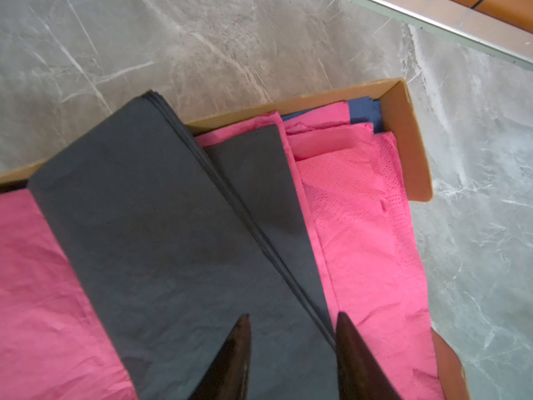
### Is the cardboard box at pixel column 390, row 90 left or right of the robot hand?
right

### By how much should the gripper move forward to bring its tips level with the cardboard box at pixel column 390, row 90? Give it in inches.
2.8

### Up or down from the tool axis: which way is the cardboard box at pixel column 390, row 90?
up

